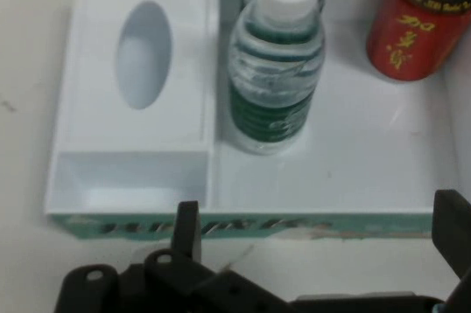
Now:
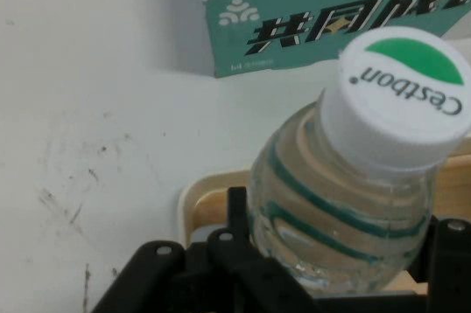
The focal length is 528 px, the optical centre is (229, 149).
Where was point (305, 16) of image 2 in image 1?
[140, 223]
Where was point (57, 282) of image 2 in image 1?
out of view
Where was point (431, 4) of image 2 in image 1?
[246, 227]
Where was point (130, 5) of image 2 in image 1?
[22, 155]
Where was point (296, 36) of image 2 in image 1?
[137, 229]
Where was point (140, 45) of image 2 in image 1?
[22, 196]
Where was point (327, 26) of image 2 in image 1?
[163, 228]
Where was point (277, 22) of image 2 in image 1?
[117, 224]
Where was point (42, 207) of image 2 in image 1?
out of view
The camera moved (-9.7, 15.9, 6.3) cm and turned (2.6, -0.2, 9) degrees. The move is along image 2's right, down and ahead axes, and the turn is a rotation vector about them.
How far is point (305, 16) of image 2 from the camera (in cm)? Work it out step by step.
Same point in image 1: (140, 223)
Lens distortion: small
Without the rotation = (140, 223) rotated by (-2.6, 0.2, -9) degrees = (156, 260)
Parallax in y = 260 - 16 = 244 px
Pixels from centre = 260 - 149 = 111 px
Depth = (focal length · move down - pixels from centre · move ahead) / parallax = (528 · 15.9 - 111 · 6.3) / 244 = (8395.2 - 699.3) / 244 = 7695.9 / 244 = 31.5 cm
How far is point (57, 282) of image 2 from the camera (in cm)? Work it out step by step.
Same point in image 1: out of view, so can't triangulate
Depth ≈ 31.1 cm
